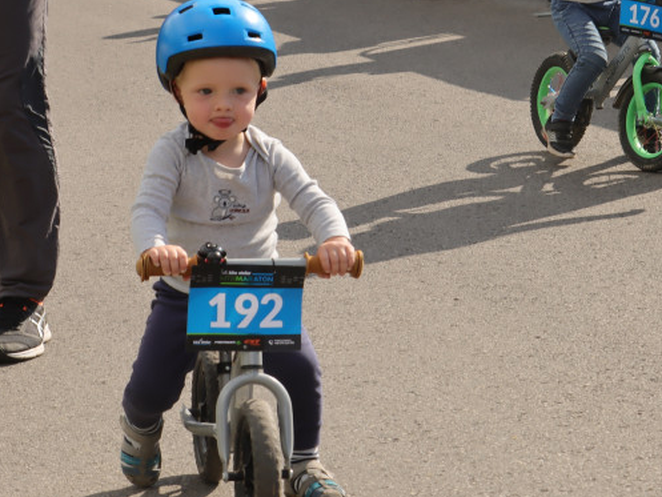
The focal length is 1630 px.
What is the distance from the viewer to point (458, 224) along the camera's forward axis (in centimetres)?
697

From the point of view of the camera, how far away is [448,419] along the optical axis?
4.85 m

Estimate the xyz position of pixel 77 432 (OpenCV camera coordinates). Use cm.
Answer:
(-76, 56, 500)

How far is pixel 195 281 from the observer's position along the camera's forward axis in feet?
12.6

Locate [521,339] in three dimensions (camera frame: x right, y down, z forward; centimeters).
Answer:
(64, 30, 548)

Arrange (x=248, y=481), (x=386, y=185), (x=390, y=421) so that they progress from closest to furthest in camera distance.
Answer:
(x=248, y=481) < (x=390, y=421) < (x=386, y=185)

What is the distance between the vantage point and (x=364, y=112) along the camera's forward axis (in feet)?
31.4

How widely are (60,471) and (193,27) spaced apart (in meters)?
1.46

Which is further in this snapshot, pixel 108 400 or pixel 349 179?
pixel 349 179

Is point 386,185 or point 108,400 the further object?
point 386,185

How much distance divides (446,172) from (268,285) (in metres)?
4.17

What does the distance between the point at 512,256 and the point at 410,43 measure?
5.72 metres

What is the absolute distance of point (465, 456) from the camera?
15.0ft

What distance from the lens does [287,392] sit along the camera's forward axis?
402cm

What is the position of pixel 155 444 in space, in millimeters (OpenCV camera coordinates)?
(-471, 526, 4415)

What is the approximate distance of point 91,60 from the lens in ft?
40.6

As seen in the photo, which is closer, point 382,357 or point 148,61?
point 382,357

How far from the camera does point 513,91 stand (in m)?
9.82

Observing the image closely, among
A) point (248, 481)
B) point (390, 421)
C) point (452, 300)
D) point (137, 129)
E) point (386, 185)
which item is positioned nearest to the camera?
point (248, 481)

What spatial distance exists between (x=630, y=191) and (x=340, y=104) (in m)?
2.94

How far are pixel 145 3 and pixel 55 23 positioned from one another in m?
1.25

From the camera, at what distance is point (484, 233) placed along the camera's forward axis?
268 inches

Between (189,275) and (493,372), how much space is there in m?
1.63
